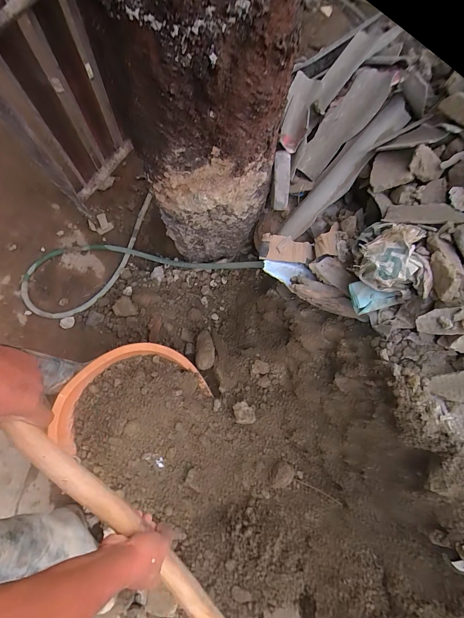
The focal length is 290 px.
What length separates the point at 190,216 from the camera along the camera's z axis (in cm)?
73.4

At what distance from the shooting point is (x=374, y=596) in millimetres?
561

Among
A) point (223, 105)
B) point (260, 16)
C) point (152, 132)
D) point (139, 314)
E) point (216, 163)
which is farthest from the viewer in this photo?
point (139, 314)

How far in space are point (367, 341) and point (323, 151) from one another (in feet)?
1.508

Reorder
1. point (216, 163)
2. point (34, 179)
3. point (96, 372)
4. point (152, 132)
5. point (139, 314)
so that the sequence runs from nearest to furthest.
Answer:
1. point (152, 132)
2. point (216, 163)
3. point (96, 372)
4. point (139, 314)
5. point (34, 179)

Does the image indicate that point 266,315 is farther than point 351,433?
Yes

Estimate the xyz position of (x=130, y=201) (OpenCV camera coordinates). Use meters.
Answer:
(-0.412, -0.438, 1.195)

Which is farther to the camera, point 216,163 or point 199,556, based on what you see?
point 199,556

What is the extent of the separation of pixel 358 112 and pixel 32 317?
1164 mm

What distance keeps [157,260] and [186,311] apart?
0.219 metres

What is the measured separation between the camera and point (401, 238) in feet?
1.632

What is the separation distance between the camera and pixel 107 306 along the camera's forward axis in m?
1.024

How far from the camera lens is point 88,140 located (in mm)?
912

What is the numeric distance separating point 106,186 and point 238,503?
1.232 metres

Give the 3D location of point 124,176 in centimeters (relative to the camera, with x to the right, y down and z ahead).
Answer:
(-43.5, -53.6, 119.2)

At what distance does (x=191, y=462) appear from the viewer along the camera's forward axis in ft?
2.660

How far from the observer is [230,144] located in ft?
1.774

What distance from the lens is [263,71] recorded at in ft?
1.425

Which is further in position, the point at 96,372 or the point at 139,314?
the point at 139,314

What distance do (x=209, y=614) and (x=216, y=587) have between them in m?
0.232

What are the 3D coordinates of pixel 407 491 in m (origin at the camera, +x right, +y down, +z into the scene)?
(0.328, 0.340, 0.549)

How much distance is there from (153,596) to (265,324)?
69.6 cm

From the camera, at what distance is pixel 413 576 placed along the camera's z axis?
527 millimetres
